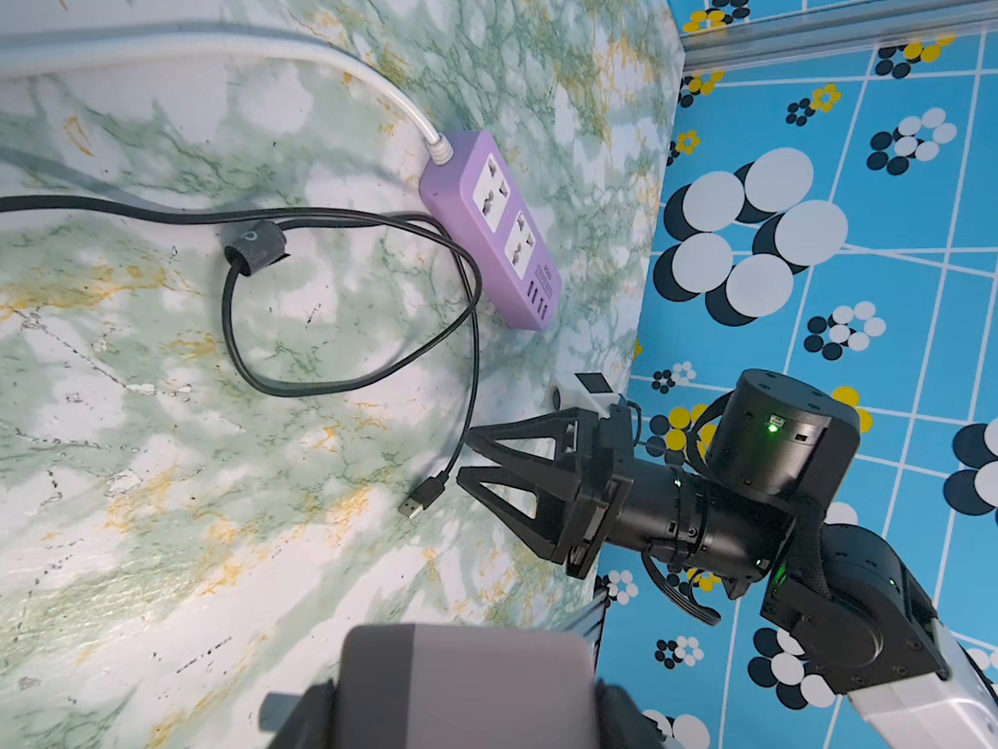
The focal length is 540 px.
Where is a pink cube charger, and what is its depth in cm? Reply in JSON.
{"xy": [464, 721], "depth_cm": 8.4}
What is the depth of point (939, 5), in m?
0.614
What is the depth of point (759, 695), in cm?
71.3
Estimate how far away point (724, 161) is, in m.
0.755
